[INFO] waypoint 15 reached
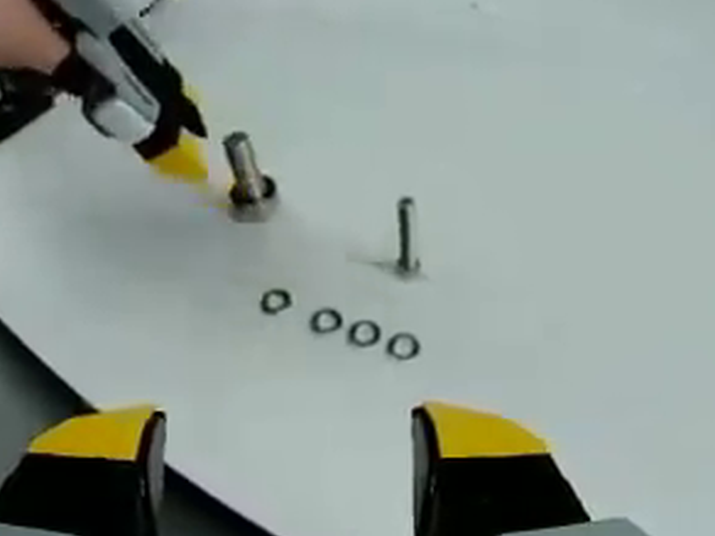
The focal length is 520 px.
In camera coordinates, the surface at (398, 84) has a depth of 47.5 cm.
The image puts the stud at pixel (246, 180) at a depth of 35.0 cm.
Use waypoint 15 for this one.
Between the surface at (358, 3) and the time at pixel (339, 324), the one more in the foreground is the time at pixel (339, 324).
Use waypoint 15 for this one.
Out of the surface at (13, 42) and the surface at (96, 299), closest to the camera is the surface at (13, 42).
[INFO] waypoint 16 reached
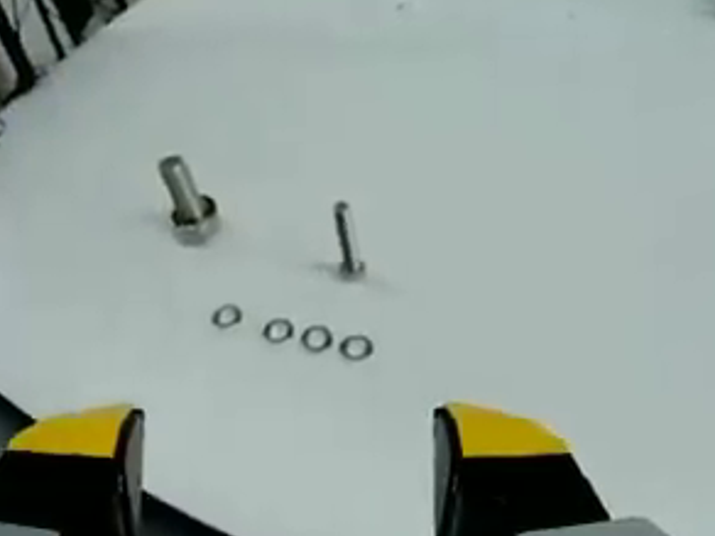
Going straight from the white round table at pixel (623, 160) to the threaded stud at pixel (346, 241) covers 23.9 cm.
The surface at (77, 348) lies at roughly 31.6 cm from the camera.
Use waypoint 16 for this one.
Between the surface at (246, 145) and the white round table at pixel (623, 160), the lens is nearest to the white round table at pixel (623, 160).
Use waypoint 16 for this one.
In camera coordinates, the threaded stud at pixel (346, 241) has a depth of 31.0 cm.
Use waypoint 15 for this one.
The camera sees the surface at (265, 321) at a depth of 31.7 cm.
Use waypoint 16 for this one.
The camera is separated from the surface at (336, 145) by 42.3 cm.
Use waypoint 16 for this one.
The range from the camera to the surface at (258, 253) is 35.7 cm.
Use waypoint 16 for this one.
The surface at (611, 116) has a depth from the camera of 40.6 cm.
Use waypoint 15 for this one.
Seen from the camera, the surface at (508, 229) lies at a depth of 34.7 cm.
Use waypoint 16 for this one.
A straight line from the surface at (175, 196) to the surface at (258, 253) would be 7.1 cm long.
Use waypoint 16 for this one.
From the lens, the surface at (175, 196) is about 34.3 cm away.
